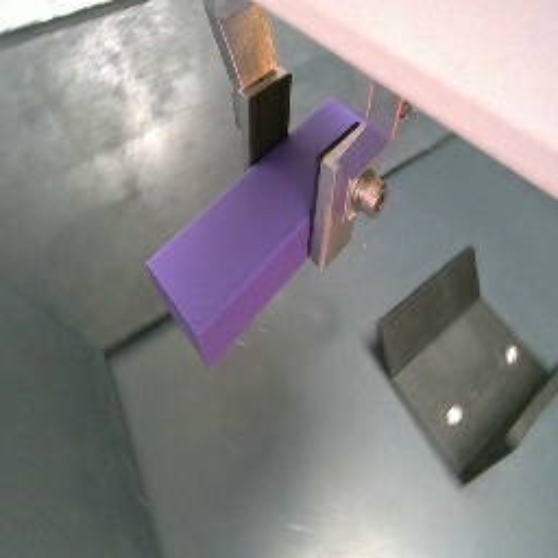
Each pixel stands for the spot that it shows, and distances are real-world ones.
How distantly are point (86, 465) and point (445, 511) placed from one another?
25.7cm

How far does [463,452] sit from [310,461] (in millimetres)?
118

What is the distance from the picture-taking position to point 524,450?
269 millimetres

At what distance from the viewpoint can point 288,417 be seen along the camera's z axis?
28.1cm

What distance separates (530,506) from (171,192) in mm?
346

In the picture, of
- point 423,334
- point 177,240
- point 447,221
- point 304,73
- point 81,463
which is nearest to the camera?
point 177,240

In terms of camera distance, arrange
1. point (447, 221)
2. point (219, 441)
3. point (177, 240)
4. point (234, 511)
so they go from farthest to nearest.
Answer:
point (447, 221)
point (219, 441)
point (234, 511)
point (177, 240)

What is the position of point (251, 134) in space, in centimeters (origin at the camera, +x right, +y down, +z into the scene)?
(-0.9, -4.9, 15.2)

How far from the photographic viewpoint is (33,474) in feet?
0.67

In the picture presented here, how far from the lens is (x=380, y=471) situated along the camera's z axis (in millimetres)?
262

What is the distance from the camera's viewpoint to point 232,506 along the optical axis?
0.25 metres

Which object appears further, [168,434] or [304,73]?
[304,73]

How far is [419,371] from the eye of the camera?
292 mm

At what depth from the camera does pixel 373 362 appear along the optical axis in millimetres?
304

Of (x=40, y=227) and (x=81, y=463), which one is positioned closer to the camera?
(x=81, y=463)

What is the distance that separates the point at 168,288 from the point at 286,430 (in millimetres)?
178

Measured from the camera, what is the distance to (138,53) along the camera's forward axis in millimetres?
298

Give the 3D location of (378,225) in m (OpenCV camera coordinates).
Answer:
(0.118, -0.047, 0.380)

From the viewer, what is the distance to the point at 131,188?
30.1 centimetres

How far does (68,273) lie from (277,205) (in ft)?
0.73

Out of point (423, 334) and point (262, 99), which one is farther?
point (423, 334)

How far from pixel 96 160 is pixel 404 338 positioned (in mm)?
286

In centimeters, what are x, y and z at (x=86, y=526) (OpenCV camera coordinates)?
(-11.4, 11.3, 20.7)
